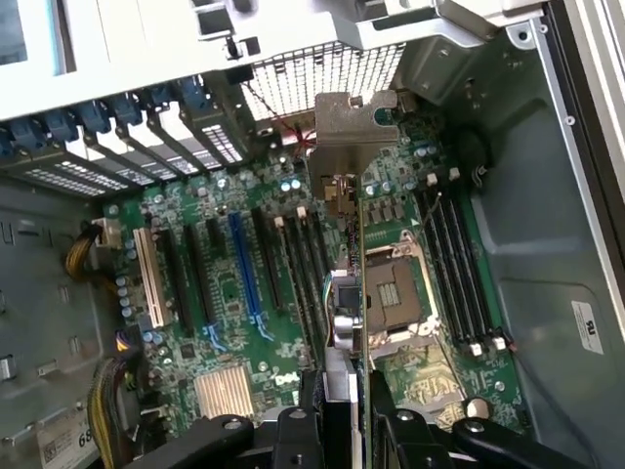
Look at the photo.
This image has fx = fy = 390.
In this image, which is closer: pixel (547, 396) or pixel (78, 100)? pixel (78, 100)
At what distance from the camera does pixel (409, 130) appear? 34.7 cm
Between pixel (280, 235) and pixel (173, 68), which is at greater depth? pixel (280, 235)
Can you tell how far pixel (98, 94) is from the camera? 19.7 cm
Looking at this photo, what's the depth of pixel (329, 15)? 19.7 cm
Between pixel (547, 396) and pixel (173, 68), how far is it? 33.9 cm
